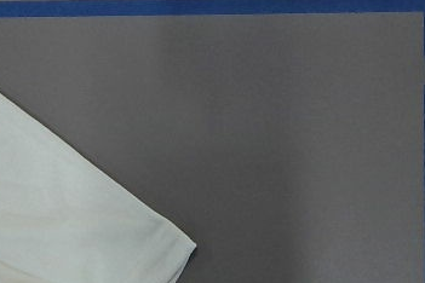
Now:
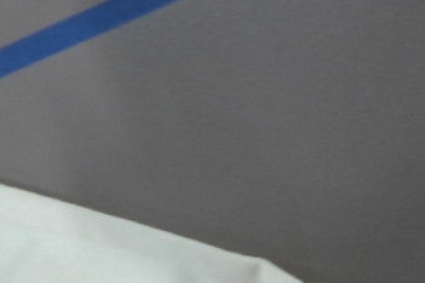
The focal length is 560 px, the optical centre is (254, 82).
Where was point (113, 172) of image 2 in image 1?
[41, 93]
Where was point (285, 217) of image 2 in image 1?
[121, 151]
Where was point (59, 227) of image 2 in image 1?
[0, 112]
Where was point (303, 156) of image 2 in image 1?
[143, 124]
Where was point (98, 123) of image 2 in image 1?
[43, 64]
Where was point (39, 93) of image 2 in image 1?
[16, 35]
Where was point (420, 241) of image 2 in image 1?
[183, 188]
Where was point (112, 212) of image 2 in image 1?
[32, 114]
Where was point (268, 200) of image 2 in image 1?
[116, 139]
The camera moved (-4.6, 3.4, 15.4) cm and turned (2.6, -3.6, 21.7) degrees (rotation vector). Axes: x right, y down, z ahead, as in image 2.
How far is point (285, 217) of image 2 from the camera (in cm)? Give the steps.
Match in image 1: (121, 151)
Lens distortion: small
Without the rotation = (121, 151) rotated by (-2.6, 3.6, -21.7) degrees = (195, 213)
Shift in x = 195 - 285 = -90 px
Pixels from centre = 195 - 254 = -59 px
Depth = (focal length * move right - pixels from centre * move ahead) / shift = (560 * (-4.6) - (-59) * 15.4) / (-90) = (-2576 - (-908.6)) / (-90) = -1667.4 / (-90) = 18.5 cm
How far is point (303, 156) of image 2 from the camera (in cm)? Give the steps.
Match in image 1: (143, 124)
Lens distortion: small
Without the rotation = (143, 124) rotated by (-2.6, 3.6, -21.7) degrees = (206, 180)
Shift in x = 206 - 303 = -97 px
Pixels from centre = 206 - 254 = -48 px
Depth = (focal length * move right - pixels from centre * move ahead) / shift = (560 * (-4.6) - (-48) * 15.4) / (-97) = (-2576 - (-739.2)) / (-97) = -1836.8 / (-97) = 18.9 cm
